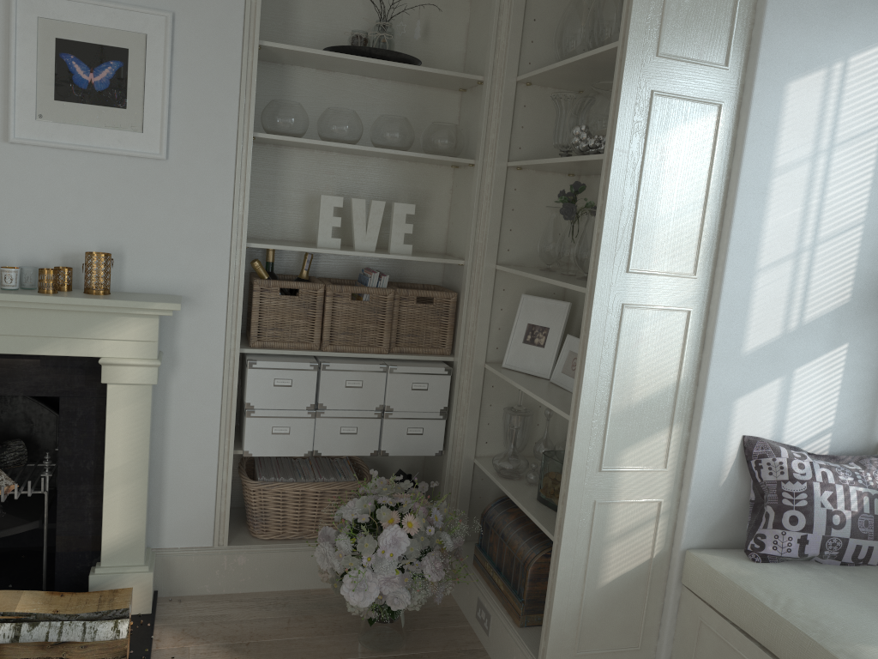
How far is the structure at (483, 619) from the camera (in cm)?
285.0
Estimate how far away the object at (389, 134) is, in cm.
309.2
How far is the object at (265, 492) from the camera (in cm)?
320.9
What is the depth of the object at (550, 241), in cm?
301.0
